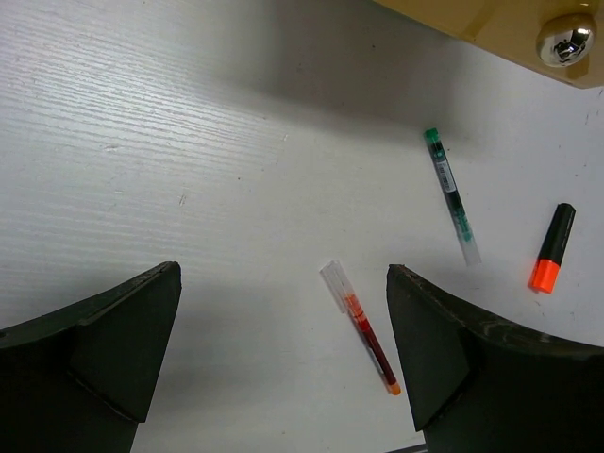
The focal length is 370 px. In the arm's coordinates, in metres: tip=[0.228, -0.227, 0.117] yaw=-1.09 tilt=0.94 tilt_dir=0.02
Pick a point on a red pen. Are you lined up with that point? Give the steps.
Red pen: at (334, 276)
Spot straight below the gripper: (204, 245)
Error right in the image: about 0.101 m
Error up in the image: about -0.030 m
Image right, in the arm's axes = (cos(yaw), sin(yaw)) = (cos(-1.09), sin(-1.09)) = (0.462, -0.887)
Image up, in the arm's axes = (-sin(yaw), cos(yaw)) = (0.887, 0.462)
Move = error right * image right + error up * image up = 0.101 * (0.462, -0.887) + (-0.030) * (0.887, 0.462) = (0.020, -0.103) m
Target = tip + move = (0.228, -0.227) + (0.020, -0.103) = (0.248, -0.330) m
Length of the move = sqrt(0.020^2 + (-0.103)^2) = 0.105 m
Lined up (within 0.02 m)? 0.105 >= 0.02, so no
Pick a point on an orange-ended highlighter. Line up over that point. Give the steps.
Orange-ended highlighter: at (548, 264)
Spot straight below the gripper: (204, 245)
Error right in the image: about 0.379 m
Error up in the image: about -0.042 m
Image right, in the arm's axes = (cos(yaw), sin(yaw)) = (cos(-1.09), sin(-1.09)) = (0.462, -0.887)
Image up, in the arm's axes = (-sin(yaw), cos(yaw)) = (0.887, 0.462)
Move = error right * image right + error up * image up = 0.379 * (0.462, -0.887) + (-0.042) * (0.887, 0.462) = (0.138, -0.356) m
Target = tip + move = (0.228, -0.227) + (0.138, -0.356) = (0.366, -0.583) m
Length of the move = sqrt(0.138^2 + (-0.356)^2) = 0.382 m
Already lined up (within 0.02 m)? 0.382 >= 0.02, so no
